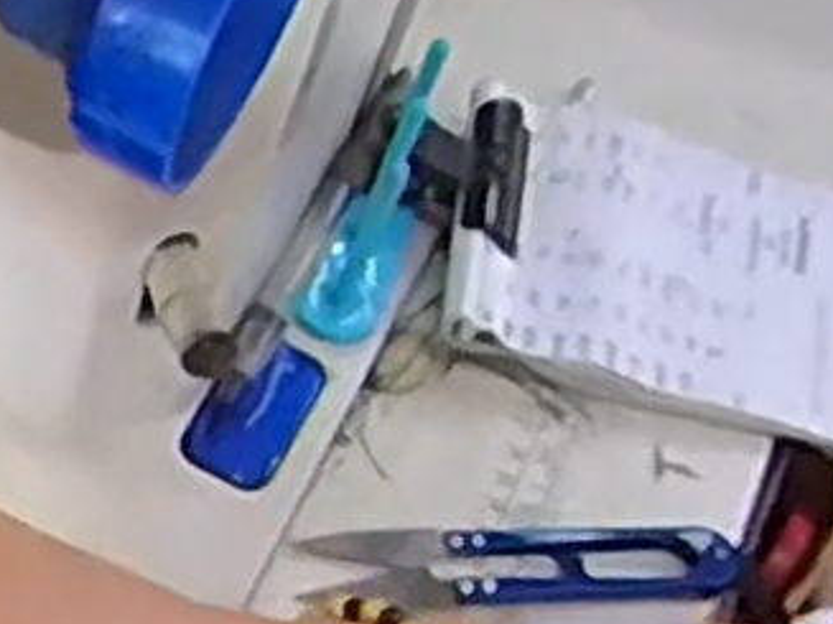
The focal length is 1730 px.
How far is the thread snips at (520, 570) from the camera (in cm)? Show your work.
Edge pixels: (306, 556), (740, 550)
True span across the view ≈ 12.0 cm
Span in the image = √((740 − 306)² + (556 − 550)²) = 434 px
Distance = focal length × true span / span in the image = 1730 × 12.0 / 434 = 47.8 cm
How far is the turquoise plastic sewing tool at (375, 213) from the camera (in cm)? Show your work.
Edge pixels: (449, 47), (302, 328)
True span across the view ≈ 9.3 cm
Span in the image = √((449 − 302)² + (328 − 47)²) = 317 px
Distance = focal length × true span / span in the image = 1730 × 9.3 / 317 = 50.8 cm
